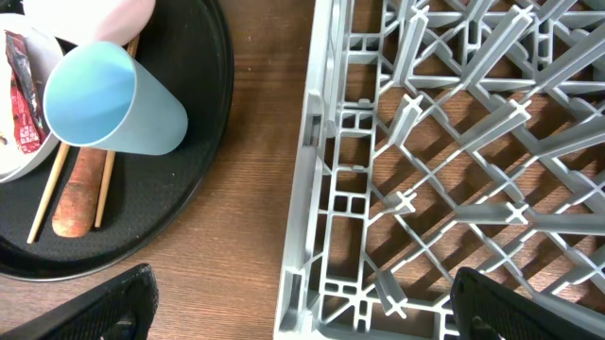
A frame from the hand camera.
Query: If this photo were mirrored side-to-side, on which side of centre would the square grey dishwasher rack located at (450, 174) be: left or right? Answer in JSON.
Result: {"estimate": "left"}
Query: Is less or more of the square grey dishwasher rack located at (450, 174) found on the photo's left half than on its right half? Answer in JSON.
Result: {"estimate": "less"}
